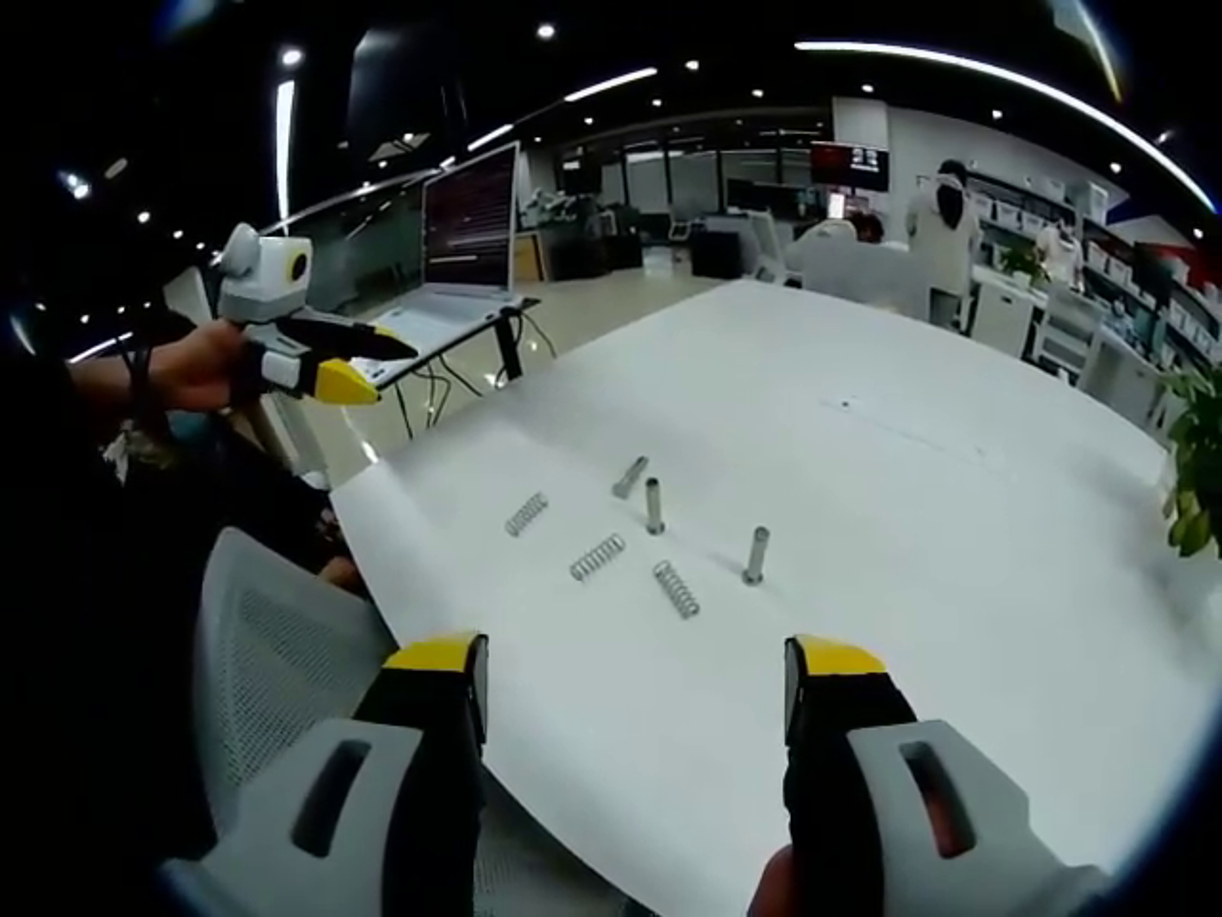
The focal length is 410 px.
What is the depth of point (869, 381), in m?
0.561
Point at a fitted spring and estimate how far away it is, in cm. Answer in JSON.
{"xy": [608, 549], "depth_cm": 35.9}
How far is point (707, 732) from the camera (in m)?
0.222
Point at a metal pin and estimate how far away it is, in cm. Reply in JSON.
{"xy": [753, 574], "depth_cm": 30.8}
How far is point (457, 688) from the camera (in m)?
0.075
